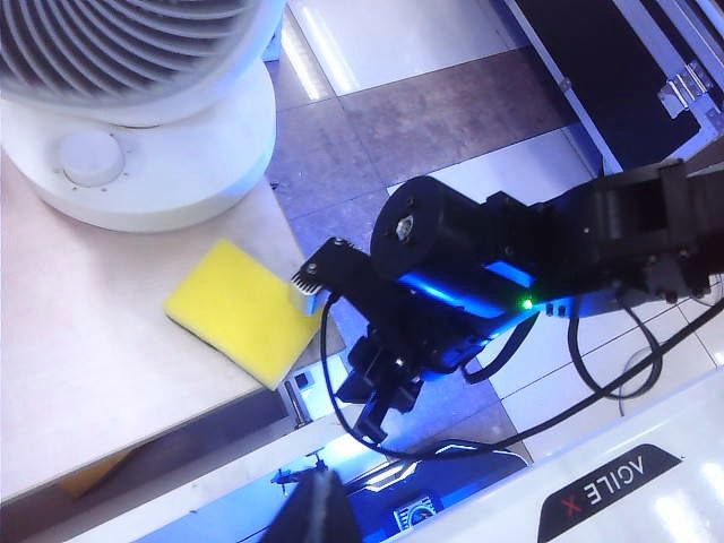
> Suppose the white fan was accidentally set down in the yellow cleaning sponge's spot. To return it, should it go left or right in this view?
left
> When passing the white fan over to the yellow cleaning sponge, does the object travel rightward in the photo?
yes
